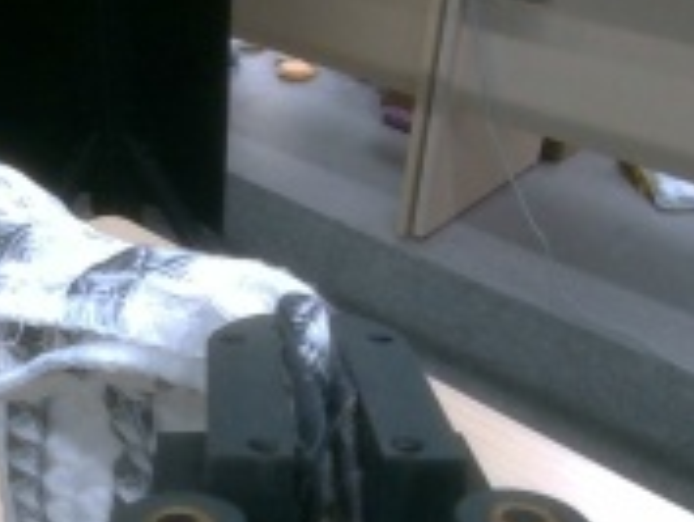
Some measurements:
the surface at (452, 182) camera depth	2.0 m
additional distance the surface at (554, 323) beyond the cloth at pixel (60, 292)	1.6 m
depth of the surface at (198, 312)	0.1 m
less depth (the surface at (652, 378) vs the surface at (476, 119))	The surface at (652, 378)
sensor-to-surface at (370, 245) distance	1.9 m
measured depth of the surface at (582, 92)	1.7 m
